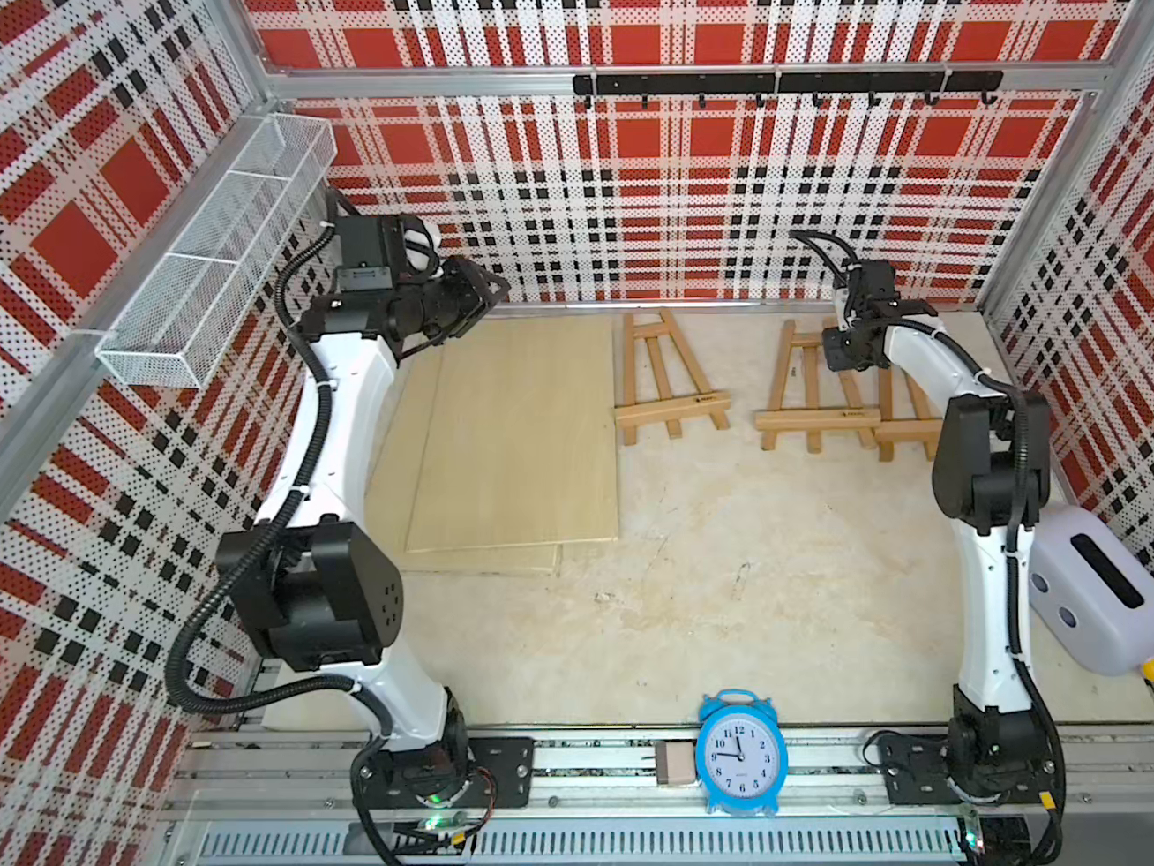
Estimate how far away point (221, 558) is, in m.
0.44
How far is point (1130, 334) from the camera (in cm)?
91.0
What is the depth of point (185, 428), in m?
0.77
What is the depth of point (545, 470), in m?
1.01
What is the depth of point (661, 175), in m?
1.07
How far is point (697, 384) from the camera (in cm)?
111.4
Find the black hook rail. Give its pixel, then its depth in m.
(699, 88), 0.901 m
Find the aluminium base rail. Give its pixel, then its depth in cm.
(599, 815), 72.4 cm
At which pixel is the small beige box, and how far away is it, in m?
(675, 760), 0.742 m
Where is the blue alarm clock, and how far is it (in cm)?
(743, 747), 74.4 cm
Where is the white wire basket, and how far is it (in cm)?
(174, 332), 69.4 cm
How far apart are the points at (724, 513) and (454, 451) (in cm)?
42.9
